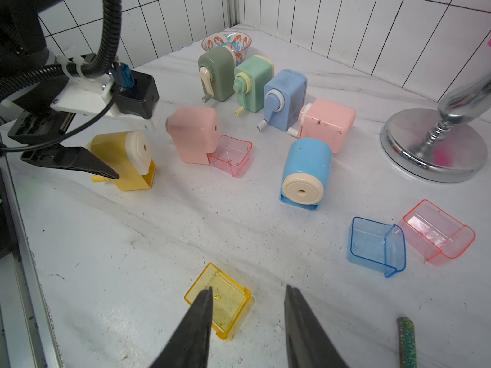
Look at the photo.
- the glittery green stick at x=405, y=340 lateral side vs the fingertips: Right
- fingers to the glittery green stick at x=405, y=340 forward along the tool axis: 2.5 inches
- Wrist camera up/down from the gripper's centerline toward the glittery green stick at x=405, y=340: Down
